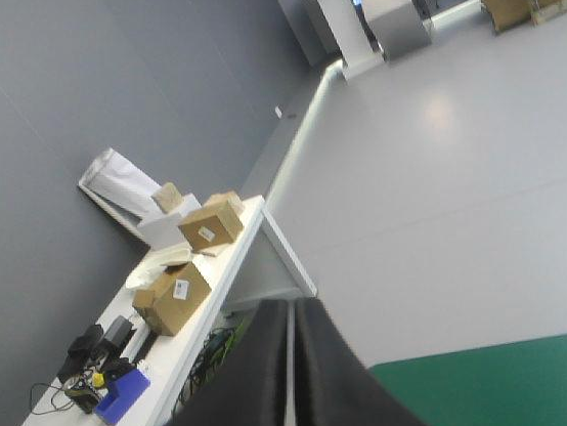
Pixel (x=524, y=395) lies at a distance from the cover at (x=497, y=391) of about 3.5 cm.
The distance from the camera to the cover at (x=497, y=391) is 70.5 cm.
Going straight from pixel (x=447, y=360) to pixel (x=325, y=403) covers 78.3 cm.
